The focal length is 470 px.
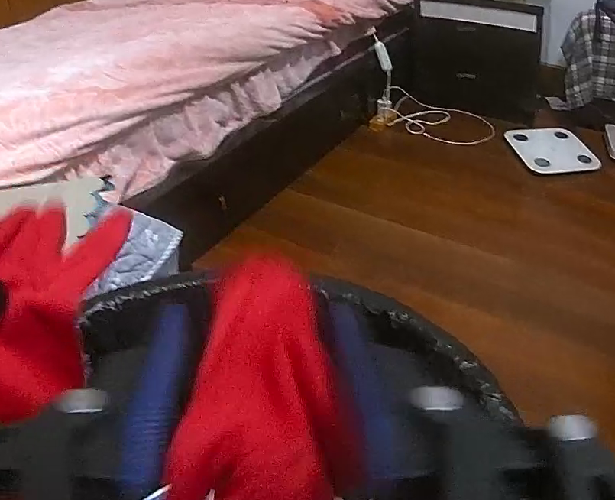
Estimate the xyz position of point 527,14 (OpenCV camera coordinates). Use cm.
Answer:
(79.3, -78.2, 135.5)

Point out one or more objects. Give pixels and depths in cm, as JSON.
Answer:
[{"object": "black-lined trash bin", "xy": [448, 358], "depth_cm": 27.5}]

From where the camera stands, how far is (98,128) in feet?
2.711

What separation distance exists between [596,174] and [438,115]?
666 millimetres

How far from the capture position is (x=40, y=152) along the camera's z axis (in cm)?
74.2

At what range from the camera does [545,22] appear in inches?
64.29

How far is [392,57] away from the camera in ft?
5.364

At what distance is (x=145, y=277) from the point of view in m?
0.591

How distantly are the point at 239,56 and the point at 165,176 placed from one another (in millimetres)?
360

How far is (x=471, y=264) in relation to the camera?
109.2 cm

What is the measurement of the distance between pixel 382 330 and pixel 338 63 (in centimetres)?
132.2

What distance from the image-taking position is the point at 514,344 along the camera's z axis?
0.898m

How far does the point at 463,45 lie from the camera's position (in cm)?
156.7

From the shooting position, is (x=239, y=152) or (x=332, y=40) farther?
(x=332, y=40)

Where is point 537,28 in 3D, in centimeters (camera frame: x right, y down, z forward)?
(82.9, -73.4, 136.7)

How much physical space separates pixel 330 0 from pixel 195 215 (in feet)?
2.734

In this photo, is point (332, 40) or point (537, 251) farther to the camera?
point (332, 40)

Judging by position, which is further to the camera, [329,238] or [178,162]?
[329,238]
